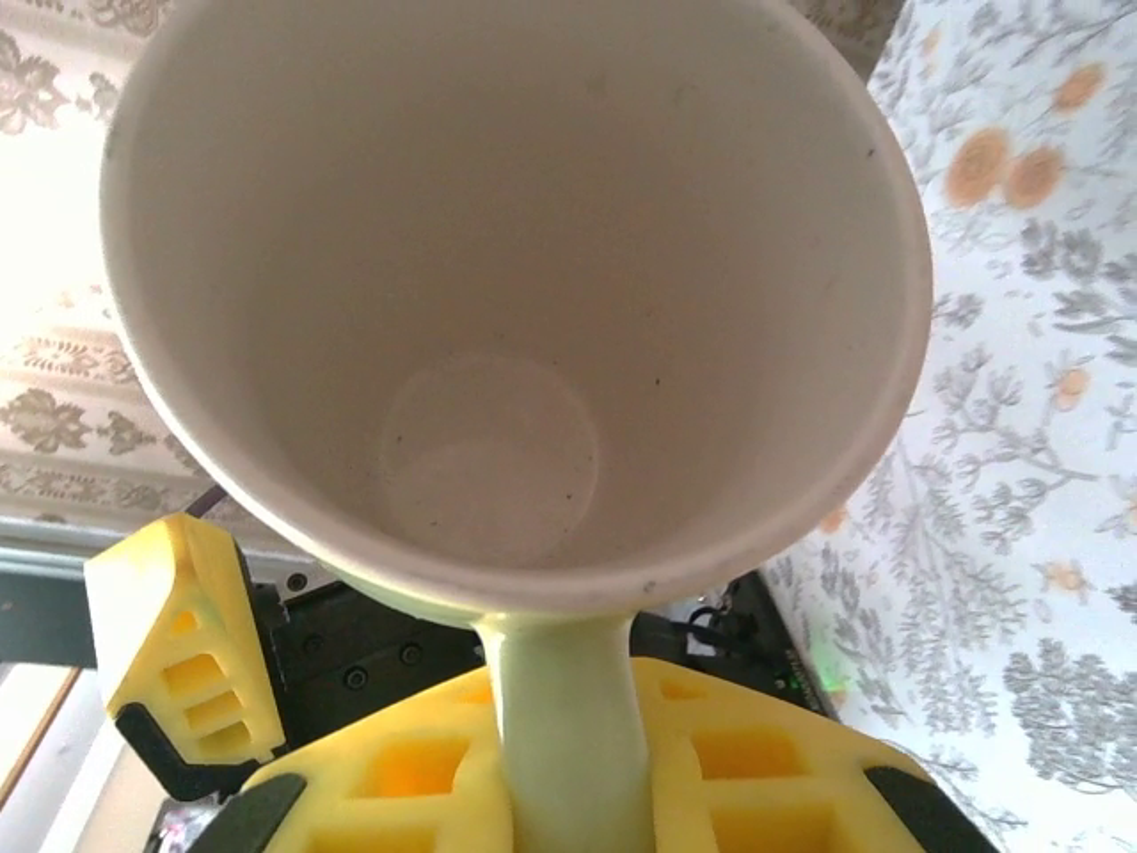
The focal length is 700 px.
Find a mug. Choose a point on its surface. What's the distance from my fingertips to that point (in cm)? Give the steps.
Where the fingertips would meet: pixel (582, 690), depth ≈ 9.3 cm
Mug: pixel (530, 301), depth ≈ 13.4 cm
Forward = object depth − fingertip depth = 13.4 − 9.3 = 4.1 cm
Right of the fingertips ≈ -1.0 cm
Down from the fingertips ≈ -6.0 cm
Straight-line distance = √(forward² + right² + down²) = √(4.1² + (-1.0)² + (-6.0)²) = 7.3 cm
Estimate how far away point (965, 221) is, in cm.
35.5
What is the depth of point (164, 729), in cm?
14.0
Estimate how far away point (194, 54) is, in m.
0.072
